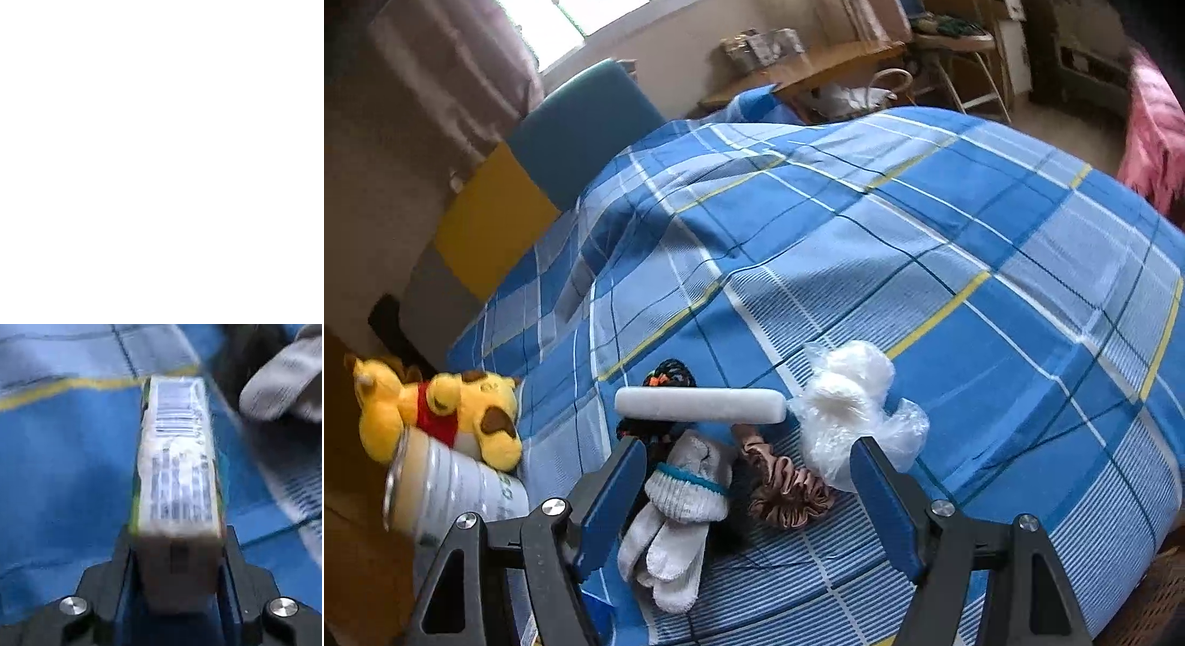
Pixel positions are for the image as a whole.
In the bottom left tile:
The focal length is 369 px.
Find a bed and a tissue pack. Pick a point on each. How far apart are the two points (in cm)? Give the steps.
Bed: pixel (35, 476), depth ≈ 15.5 cm
Tissue pack: pixel (176, 476), depth ≈ 9.7 cm
Gap in the image plane ≈ 6.3 cm
Depth gap = 15.5 - 9.7 = 5.8 cm
Total distance = √(gap in the image plane² + depth gap²) = √(6.3² + 5.8²) = 8.6 cm
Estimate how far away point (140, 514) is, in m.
0.090
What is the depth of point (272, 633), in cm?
7.1
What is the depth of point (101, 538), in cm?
14.4
